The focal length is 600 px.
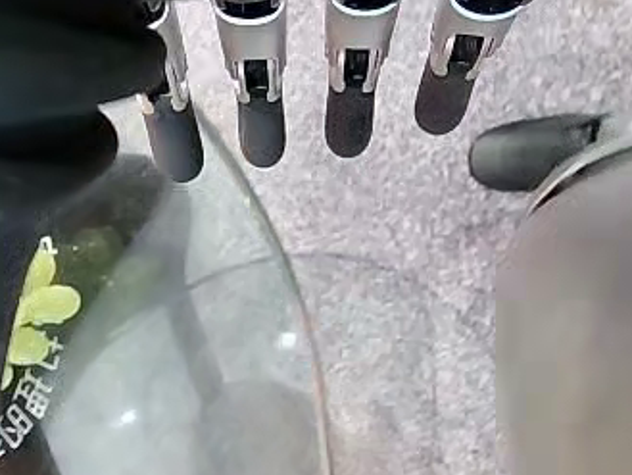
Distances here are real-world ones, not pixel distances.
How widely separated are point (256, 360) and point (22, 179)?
2.232 ft

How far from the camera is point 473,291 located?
641 mm

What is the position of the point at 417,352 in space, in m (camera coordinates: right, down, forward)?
(0.111, 0.127, 0.662)

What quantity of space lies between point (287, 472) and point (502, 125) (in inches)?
18.07

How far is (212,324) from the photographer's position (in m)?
0.737

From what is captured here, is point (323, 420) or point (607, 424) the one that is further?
point (323, 420)

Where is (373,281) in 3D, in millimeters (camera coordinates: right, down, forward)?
(63, 50, 671)

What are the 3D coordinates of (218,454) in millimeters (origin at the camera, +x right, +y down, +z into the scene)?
(-124, 277, 749)

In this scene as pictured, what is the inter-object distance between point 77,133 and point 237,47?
0.082m

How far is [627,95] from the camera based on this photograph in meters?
0.596

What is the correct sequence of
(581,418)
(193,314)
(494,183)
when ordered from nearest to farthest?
(581,418) < (494,183) < (193,314)

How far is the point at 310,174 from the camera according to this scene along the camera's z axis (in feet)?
2.249

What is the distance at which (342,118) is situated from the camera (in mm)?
162

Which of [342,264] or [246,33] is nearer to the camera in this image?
[246,33]

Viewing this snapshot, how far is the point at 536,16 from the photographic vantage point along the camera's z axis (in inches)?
24.17

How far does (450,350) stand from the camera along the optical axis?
0.652 meters

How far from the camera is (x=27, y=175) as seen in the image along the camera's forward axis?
6.2cm

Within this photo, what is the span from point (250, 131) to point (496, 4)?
3.07 inches

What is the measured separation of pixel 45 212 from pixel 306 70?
638 millimetres

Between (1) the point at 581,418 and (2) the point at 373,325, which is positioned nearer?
(1) the point at 581,418

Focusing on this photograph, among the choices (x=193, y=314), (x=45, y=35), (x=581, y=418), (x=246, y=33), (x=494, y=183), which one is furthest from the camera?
(x=193, y=314)

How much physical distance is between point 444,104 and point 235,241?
0.579 meters

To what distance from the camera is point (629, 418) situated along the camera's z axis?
5.87 inches
